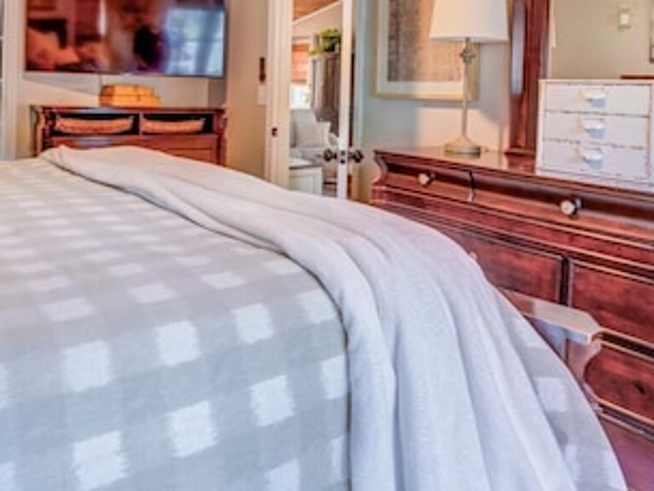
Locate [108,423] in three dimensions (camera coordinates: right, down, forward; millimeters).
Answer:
(-265, 211, 811)

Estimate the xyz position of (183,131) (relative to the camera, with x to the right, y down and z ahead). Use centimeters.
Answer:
(-90, -71, 395)

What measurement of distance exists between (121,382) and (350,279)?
14.8 inches

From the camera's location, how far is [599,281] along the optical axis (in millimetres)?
1784

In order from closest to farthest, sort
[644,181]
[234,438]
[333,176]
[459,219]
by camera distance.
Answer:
[234,438] → [644,181] → [459,219] → [333,176]

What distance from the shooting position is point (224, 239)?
4.18 ft

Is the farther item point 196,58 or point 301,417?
point 196,58

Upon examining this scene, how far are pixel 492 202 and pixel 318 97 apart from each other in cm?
461

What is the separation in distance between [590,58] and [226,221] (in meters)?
1.56

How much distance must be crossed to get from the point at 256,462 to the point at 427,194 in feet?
4.99

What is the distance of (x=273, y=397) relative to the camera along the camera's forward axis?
946 mm

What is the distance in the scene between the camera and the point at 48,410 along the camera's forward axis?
77cm

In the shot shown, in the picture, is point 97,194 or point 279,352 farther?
point 97,194

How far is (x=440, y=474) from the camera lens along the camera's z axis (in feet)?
3.33

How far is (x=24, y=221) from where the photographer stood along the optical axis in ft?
4.57

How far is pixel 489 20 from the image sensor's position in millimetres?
2338

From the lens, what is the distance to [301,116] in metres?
6.20

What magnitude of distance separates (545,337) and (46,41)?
3.54 metres

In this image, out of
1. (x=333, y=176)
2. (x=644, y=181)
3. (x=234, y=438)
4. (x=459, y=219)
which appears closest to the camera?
(x=234, y=438)

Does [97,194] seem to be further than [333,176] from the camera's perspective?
No

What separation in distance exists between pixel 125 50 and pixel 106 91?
1.02 ft

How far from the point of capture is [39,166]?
90.6 inches

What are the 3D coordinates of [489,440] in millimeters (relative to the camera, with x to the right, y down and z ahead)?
(257, 304, 1090)
